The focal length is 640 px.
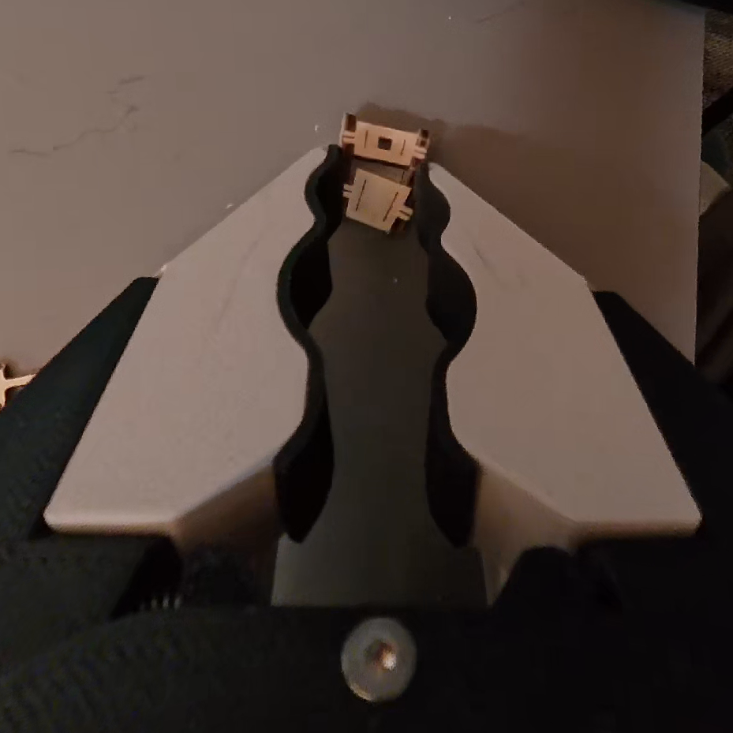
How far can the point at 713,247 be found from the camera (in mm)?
220

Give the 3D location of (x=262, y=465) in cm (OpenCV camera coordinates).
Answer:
(-1.1, 0.9, 7.3)

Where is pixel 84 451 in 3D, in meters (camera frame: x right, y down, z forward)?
(-0.031, 0.008, 0.076)

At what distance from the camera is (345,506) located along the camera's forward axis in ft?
0.509

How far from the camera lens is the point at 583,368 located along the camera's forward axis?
82mm

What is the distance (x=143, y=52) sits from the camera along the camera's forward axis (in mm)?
159

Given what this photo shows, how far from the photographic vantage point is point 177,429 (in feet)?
0.254

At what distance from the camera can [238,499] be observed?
0.235 ft

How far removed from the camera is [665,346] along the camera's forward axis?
0.279 feet

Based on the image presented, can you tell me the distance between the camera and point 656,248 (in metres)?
0.170

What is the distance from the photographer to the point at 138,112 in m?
0.157

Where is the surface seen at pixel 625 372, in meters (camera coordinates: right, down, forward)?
(0.033, 0.000, 0.082)
